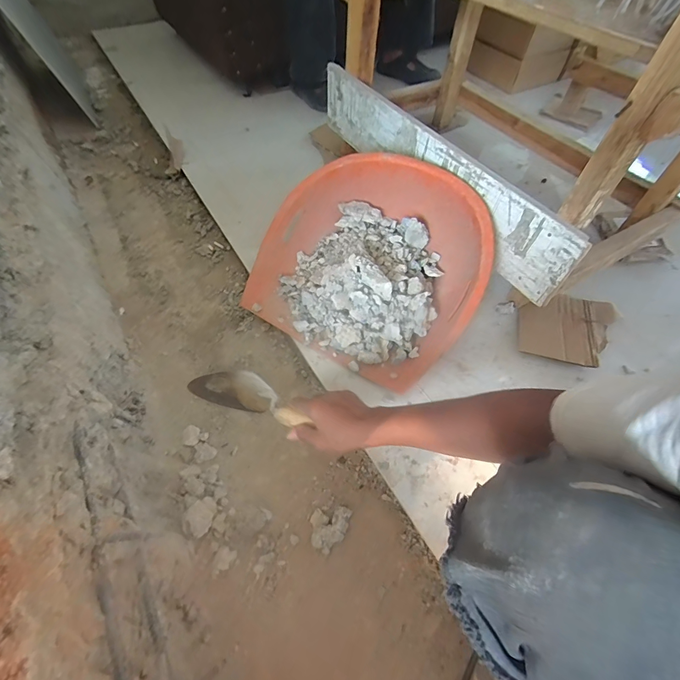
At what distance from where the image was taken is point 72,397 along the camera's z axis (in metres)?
0.458

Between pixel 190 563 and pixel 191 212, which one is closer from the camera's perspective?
pixel 190 563

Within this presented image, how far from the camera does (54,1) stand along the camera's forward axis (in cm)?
149.8

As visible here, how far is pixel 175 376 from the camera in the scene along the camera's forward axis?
693mm

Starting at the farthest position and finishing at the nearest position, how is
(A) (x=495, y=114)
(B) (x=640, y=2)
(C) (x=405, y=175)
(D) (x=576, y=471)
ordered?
(A) (x=495, y=114) > (C) (x=405, y=175) > (B) (x=640, y=2) > (D) (x=576, y=471)

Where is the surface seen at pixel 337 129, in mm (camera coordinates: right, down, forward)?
(-8, -590, 1030)

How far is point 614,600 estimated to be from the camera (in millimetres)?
176

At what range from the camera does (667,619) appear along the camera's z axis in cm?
17.7

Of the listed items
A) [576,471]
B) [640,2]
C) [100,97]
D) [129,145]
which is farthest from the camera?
[100,97]

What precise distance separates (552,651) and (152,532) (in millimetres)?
460

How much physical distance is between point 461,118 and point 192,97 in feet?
2.964

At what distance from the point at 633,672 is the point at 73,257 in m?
0.906

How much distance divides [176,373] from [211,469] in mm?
205

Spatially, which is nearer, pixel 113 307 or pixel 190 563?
pixel 190 563

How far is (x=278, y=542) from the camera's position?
1.792 feet

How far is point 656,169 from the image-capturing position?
106.3 cm

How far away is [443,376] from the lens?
66.5 cm

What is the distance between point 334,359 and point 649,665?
547 millimetres

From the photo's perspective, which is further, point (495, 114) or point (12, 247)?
point (495, 114)

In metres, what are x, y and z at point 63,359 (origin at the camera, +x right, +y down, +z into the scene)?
(-0.363, 0.025, 0.482)

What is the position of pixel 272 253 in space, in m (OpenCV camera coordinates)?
(-0.146, -0.187, 0.793)

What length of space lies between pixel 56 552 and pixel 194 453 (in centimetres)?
26.8

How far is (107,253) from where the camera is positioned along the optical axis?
34.37 inches
